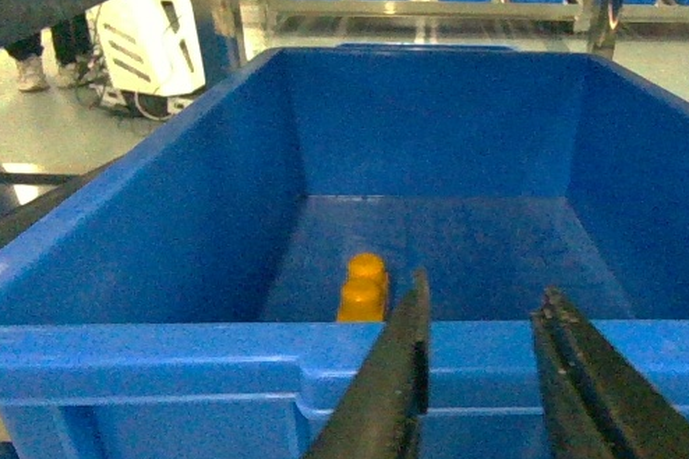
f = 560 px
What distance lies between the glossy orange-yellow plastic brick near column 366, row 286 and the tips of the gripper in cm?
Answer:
approx 30 cm
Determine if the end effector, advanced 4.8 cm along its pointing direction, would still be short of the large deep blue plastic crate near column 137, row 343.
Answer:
no
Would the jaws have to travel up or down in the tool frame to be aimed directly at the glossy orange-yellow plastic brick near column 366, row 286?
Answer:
You'd move down.
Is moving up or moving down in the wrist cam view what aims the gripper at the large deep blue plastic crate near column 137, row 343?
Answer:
I'd say down.
